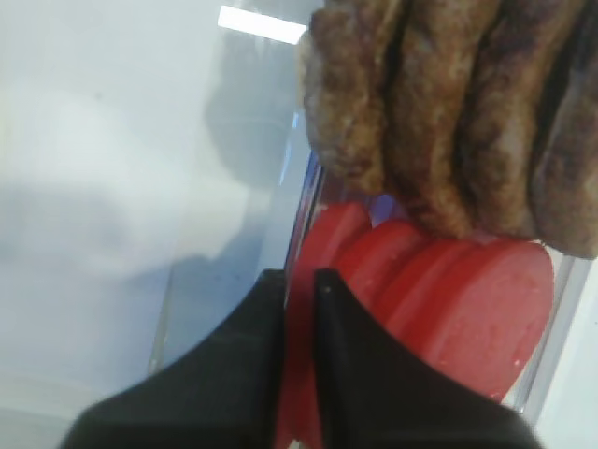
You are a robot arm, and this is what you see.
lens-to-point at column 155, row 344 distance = 18.1cm
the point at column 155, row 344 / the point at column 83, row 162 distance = 7.5cm
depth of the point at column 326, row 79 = 10.2cm
